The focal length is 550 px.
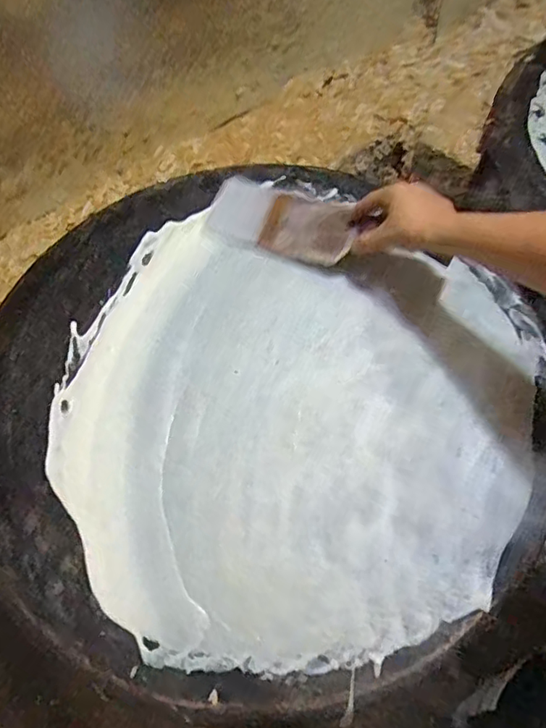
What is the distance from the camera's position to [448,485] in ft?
1.757

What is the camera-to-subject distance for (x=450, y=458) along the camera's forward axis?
0.547m

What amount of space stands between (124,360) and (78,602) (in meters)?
0.242

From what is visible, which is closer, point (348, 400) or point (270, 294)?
point (348, 400)

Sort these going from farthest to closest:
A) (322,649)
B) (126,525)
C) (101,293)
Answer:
(101,293) → (126,525) → (322,649)

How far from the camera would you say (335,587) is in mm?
491

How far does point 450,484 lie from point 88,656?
1.184 ft

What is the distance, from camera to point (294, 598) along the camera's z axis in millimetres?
489

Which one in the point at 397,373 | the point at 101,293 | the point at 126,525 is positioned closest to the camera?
the point at 126,525

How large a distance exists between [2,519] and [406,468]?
395 millimetres

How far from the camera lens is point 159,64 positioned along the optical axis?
0.851 m

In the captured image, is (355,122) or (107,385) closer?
(107,385)

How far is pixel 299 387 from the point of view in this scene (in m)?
0.583

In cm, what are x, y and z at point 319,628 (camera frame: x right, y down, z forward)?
(4.0, 22.9, 47.8)

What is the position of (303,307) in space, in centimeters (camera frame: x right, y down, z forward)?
(3.4, -6.3, 62.3)

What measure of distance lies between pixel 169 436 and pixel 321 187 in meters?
0.387

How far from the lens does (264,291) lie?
2.081ft

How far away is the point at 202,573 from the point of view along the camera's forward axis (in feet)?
1.645

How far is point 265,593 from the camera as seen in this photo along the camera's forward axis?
19.36 inches

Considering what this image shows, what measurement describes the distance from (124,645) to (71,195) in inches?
25.55

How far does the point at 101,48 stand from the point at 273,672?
83.2cm

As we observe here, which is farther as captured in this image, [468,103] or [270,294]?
[468,103]

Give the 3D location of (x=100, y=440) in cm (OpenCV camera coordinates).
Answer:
(-17.5, 7.8, 56.1)
